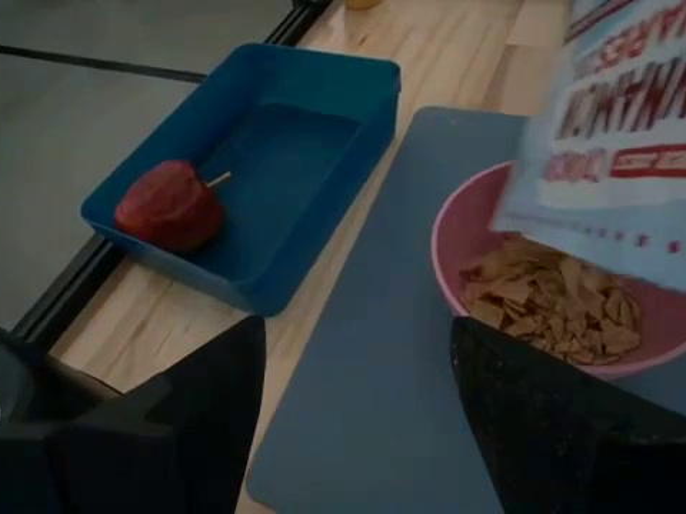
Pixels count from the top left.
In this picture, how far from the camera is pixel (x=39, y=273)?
Around 163.8 cm.
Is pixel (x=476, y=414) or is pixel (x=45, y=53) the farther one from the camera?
I think pixel (x=45, y=53).
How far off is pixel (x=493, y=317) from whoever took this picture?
Looks like 29.4 cm.
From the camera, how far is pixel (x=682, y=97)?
It's 15.3 cm away.
